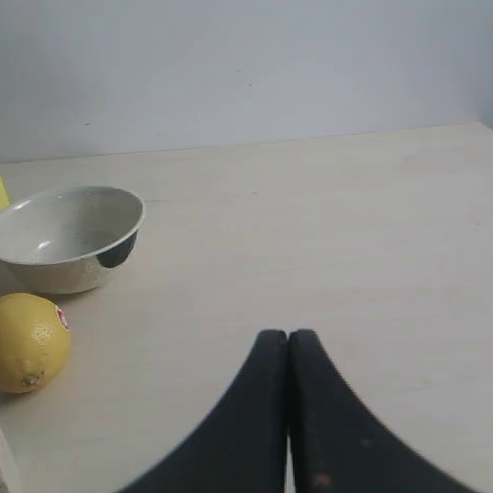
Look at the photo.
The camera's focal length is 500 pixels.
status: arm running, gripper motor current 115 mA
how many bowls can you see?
just one
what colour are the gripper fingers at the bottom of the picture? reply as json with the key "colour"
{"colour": "black"}
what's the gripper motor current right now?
115 mA
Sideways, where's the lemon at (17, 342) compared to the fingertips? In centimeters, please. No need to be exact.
16 cm left
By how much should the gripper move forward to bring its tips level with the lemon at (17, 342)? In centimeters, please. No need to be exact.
about 17 cm
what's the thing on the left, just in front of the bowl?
it's a yellow fruit that looks like a lemon, with a small sticker on it.
